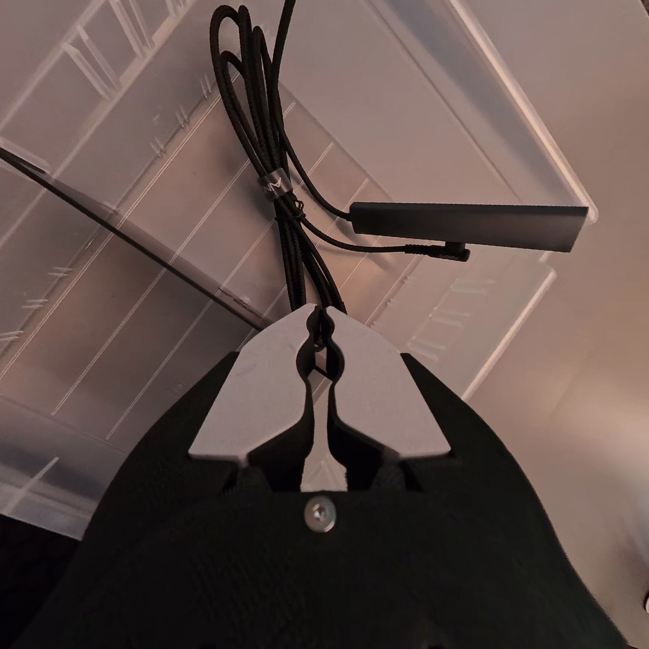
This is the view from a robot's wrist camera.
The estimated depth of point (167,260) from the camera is 7.0 inches.
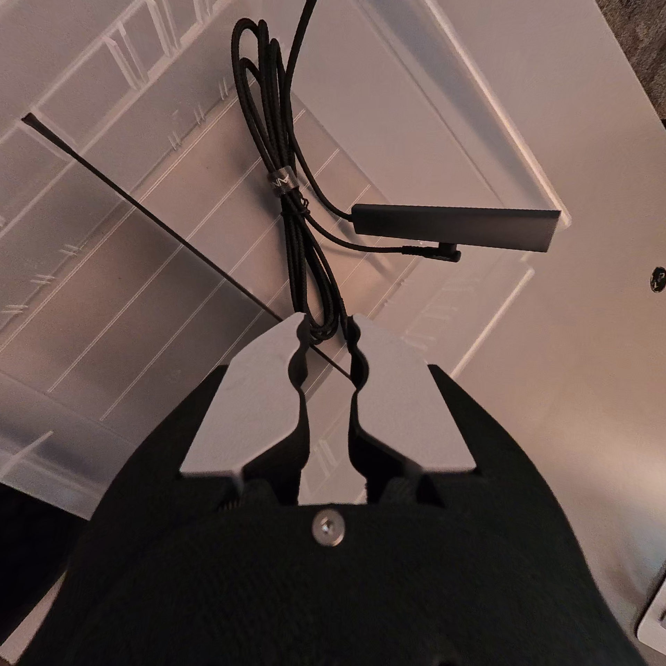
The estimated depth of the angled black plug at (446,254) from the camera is 7.3 inches.
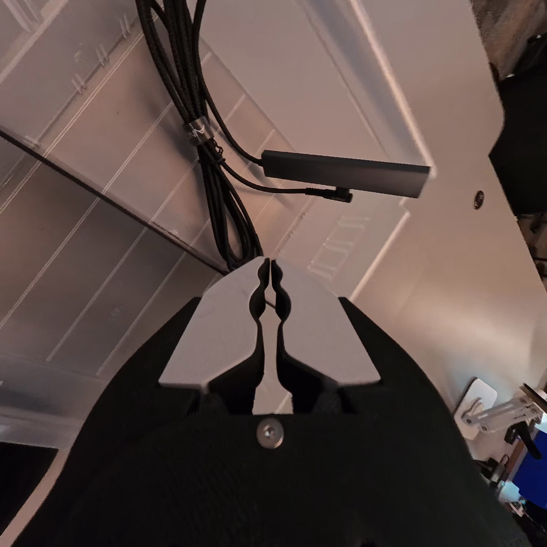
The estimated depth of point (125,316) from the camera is 7.4 inches.
